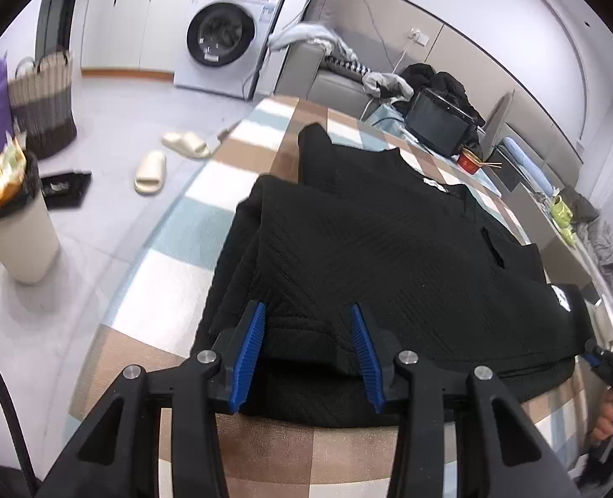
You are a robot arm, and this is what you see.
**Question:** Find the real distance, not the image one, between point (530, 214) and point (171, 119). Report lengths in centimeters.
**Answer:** 194 cm.

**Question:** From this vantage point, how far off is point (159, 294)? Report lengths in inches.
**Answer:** 7 in.

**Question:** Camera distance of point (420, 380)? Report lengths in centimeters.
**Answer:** 6 cm.

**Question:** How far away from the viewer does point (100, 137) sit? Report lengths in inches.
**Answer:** 40 in.

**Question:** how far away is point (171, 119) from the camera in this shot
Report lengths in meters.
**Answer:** 1.31 m.

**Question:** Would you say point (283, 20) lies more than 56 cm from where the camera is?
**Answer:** Yes.

